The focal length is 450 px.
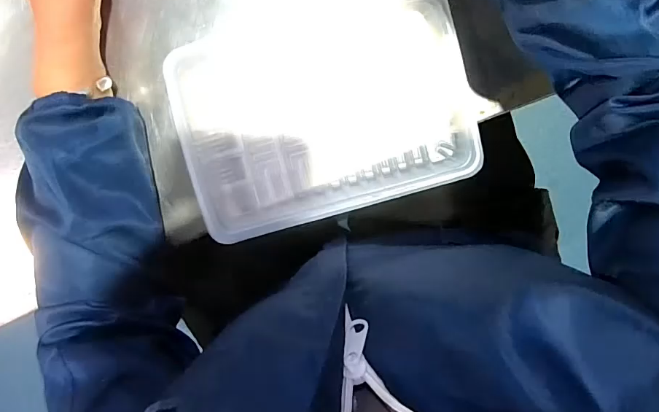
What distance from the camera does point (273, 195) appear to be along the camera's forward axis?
34.3cm

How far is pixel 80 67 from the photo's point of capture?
26.5cm

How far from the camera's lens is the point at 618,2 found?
7.46 inches

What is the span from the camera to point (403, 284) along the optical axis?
0.218 metres
